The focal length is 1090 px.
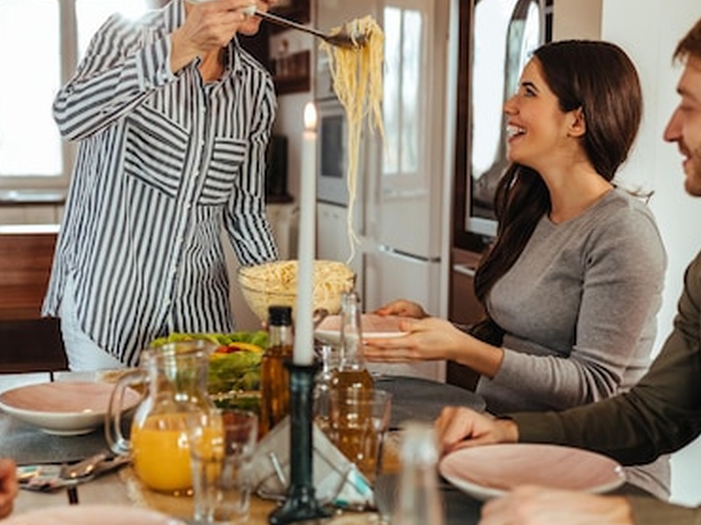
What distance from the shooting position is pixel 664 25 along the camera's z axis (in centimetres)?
317

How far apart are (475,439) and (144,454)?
0.48 meters

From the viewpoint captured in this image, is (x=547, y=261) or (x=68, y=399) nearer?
(x=68, y=399)

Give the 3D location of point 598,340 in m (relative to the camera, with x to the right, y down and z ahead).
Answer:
(0.46, 0.15, 2.05)

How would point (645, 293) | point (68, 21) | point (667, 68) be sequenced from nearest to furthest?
1. point (645, 293)
2. point (667, 68)
3. point (68, 21)

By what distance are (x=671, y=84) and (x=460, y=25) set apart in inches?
46.9

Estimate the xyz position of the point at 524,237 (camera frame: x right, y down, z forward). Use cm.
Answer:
(38, -6, 241)

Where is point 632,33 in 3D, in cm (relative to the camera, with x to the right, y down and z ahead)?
(79, -65, 314)

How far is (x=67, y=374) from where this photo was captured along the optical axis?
6.95 ft

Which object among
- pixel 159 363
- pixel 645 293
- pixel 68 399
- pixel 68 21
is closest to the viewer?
pixel 159 363

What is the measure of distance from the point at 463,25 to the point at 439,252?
3.15 ft

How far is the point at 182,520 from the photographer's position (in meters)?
1.19

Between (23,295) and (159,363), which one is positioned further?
(23,295)

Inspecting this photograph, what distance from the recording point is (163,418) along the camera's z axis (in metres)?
1.38

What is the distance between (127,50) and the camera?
230 cm

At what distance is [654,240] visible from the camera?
2.10m

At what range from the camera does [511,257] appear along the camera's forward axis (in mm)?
2398

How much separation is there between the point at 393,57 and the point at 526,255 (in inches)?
113

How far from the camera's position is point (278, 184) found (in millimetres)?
7233

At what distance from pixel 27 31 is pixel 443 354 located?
603 centimetres

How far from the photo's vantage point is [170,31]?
7.40 feet

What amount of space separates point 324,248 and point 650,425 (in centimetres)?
488

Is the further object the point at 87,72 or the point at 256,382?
the point at 87,72
